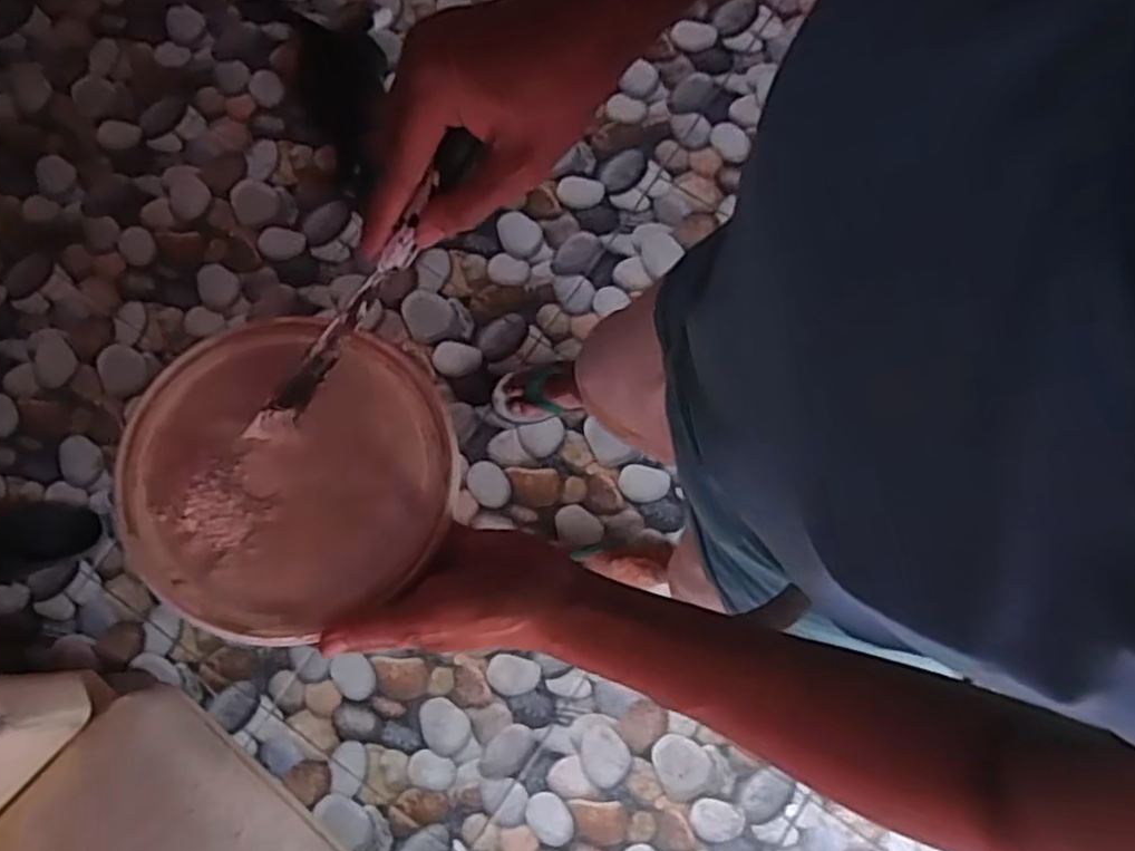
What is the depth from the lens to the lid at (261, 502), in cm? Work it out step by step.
Opposite edges: (114, 481), (457, 481)
Real span across the line of sight ~ 18.3 cm
Span in pixels = 457 - 114 = 343 px
Focal length ~ 790 px
Depth = focal length * real span / span in pixels = 790 * 18.3 / 343 = 42.1 cm
